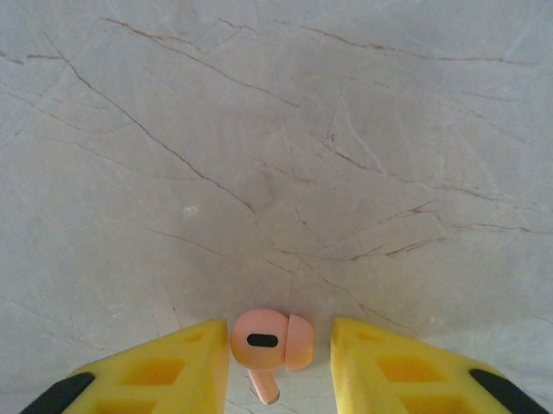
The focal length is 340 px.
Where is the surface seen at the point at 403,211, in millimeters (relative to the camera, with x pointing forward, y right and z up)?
(77, 30, -1)

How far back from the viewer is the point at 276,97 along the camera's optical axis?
74 mm

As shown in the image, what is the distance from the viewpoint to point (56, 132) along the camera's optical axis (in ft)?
0.29

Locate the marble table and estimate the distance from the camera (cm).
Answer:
(276, 129), 7.7 cm

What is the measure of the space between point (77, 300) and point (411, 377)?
10.1 cm

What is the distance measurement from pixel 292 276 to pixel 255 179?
2.7 cm

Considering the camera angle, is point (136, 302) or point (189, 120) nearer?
point (189, 120)

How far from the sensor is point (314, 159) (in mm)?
77

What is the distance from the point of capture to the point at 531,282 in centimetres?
7.6

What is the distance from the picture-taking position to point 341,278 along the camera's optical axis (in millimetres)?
86

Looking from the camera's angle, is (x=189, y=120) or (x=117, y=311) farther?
(x=117, y=311)

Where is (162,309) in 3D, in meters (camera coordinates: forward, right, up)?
(0.103, -0.034, -0.031)

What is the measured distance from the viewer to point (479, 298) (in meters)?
0.08

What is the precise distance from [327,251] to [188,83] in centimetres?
5.2

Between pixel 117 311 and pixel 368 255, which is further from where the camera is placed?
pixel 117 311

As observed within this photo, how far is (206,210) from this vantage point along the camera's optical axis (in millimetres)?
88

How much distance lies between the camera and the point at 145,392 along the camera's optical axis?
0.06m
